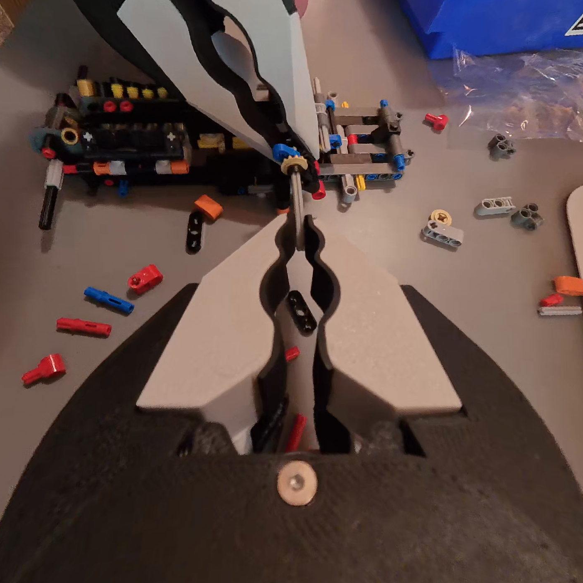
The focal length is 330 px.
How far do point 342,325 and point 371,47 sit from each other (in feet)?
0.872

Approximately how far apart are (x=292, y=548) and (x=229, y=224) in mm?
163

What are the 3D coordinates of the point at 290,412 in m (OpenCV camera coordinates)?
(0.000, 0.053, 0.163)

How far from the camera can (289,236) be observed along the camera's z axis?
0.398 ft

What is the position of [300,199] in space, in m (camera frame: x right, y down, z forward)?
(0.004, -0.043, 0.146)

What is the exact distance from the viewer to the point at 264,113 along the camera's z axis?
17.3 centimetres

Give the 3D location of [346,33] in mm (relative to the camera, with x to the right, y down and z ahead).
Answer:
(45, -212, 246)

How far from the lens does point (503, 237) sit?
0.198m

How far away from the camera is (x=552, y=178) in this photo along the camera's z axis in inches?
8.48

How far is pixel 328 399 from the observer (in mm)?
78

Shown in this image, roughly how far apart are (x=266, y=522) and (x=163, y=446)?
0.022 m

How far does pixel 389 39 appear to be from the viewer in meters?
0.249

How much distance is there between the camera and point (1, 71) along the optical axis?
20.9 centimetres

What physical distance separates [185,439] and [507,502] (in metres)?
0.053

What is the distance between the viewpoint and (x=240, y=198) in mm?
194

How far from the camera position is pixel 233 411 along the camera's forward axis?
0.071m
